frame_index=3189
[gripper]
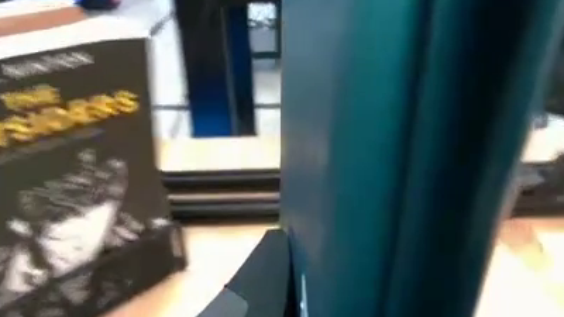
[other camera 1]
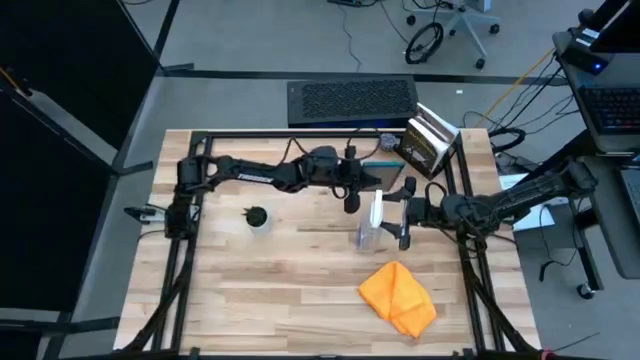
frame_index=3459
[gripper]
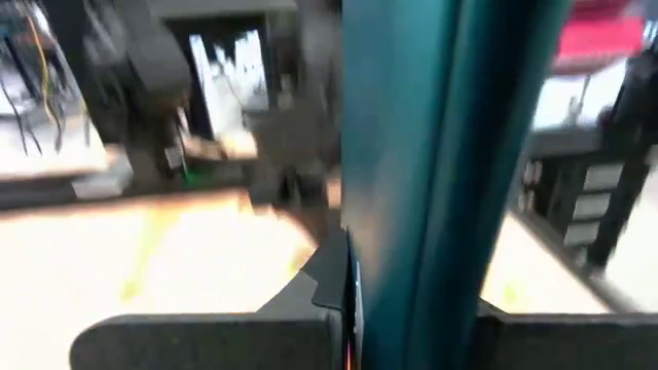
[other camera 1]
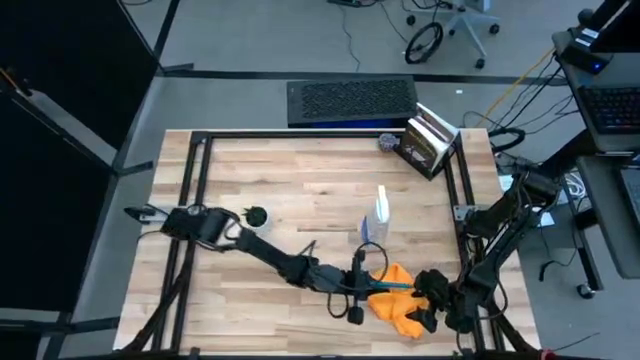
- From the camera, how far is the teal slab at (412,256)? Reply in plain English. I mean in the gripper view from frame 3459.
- 0.051 meters.
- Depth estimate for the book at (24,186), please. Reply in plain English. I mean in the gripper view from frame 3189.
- Depth: 0.258 meters.
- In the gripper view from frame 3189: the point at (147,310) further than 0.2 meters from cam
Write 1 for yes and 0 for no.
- 1
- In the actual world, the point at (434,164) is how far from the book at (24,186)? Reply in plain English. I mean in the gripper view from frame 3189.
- My estimate is 0.269 meters.
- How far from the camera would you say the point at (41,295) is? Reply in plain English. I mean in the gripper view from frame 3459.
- The depth is 0.241 meters.
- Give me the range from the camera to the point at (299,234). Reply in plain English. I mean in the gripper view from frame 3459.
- Its depth is about 0.281 meters.
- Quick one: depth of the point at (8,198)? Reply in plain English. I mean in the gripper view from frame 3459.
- Close to 0.359 meters.
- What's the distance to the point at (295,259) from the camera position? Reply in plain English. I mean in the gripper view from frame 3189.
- Approximately 0.088 meters.
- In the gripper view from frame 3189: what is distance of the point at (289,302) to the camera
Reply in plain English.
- 0.072 meters or so.
